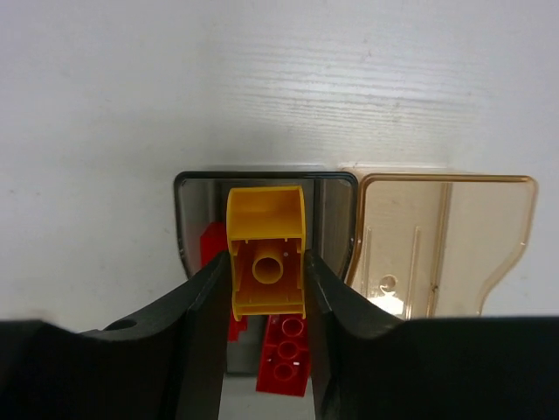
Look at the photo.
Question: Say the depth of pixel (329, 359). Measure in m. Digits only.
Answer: 0.072

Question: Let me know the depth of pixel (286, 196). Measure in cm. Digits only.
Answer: 14.5

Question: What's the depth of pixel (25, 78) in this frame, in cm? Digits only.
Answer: 19.2

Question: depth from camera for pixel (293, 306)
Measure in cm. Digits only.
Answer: 14.6

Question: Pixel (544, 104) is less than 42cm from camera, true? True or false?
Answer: true

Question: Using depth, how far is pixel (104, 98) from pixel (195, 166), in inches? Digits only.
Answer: 2.5

